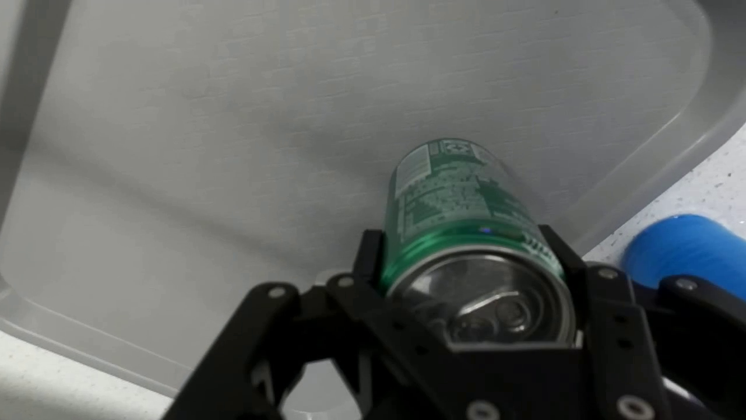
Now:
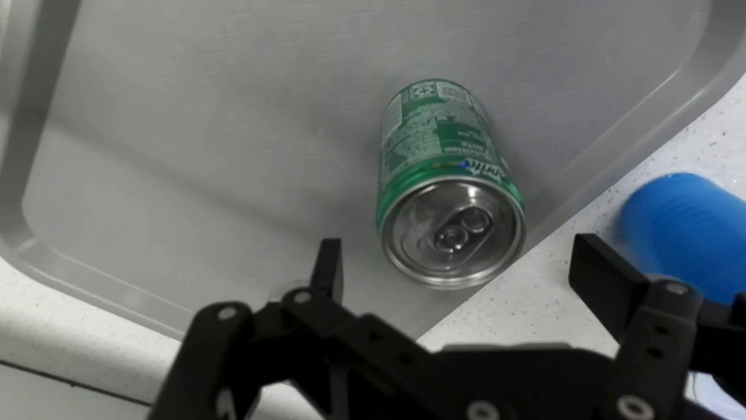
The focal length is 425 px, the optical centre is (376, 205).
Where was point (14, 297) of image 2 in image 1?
out of view
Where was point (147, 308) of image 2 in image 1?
[128, 359]
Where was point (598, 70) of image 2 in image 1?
[600, 113]
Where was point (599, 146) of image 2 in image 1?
[603, 188]
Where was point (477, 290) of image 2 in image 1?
hidden
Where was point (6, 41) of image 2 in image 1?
out of view
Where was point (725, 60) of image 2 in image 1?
[730, 103]
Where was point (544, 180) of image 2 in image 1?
[547, 223]
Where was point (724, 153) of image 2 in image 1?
[730, 194]
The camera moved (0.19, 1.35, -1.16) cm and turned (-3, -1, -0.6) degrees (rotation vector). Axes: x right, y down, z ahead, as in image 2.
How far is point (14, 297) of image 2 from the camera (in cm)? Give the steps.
In image 1: out of view, so can't triangulate
Depth ≈ 34.1 cm
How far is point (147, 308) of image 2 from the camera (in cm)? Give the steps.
In image 1: (128, 359)
Lens distortion: small
Without the rotation = (128, 359) rotated by (3, 1, 0.6) degrees = (141, 330)
Disparity in y = 330 - 308 = 22 px
Pixels from centre = 330 - 205 = 125 px
Depth = (focal length * move down - pixels from centre * move ahead) / disparity = (425 * 1.35 - 125 * (-1.16)) / 22 = (573.75 - (-145)) / 22 = 718.75 / 22 = 32.7 cm
